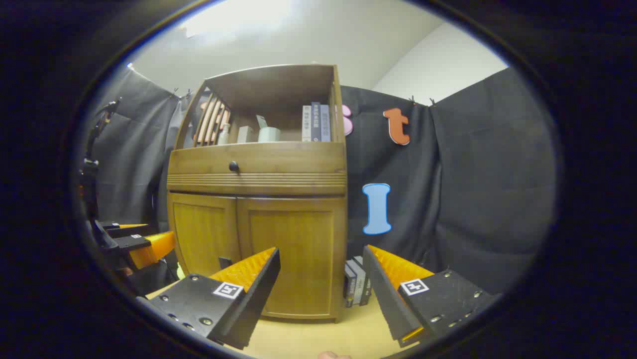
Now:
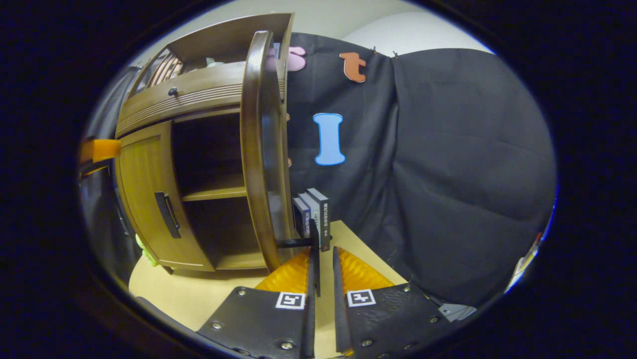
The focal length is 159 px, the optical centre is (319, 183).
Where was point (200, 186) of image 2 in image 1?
hidden
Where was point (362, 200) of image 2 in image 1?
hidden
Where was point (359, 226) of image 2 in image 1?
hidden
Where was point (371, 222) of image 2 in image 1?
hidden
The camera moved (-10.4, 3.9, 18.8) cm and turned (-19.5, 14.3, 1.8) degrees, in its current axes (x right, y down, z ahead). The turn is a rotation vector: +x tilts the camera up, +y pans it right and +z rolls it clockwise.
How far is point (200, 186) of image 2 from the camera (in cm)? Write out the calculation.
Same point in image 1: hidden, so can't triangulate
Depth ~ 38.5 cm
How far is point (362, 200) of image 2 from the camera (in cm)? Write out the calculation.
Same point in image 1: hidden, so can't triangulate
Depth ~ 86.5 cm
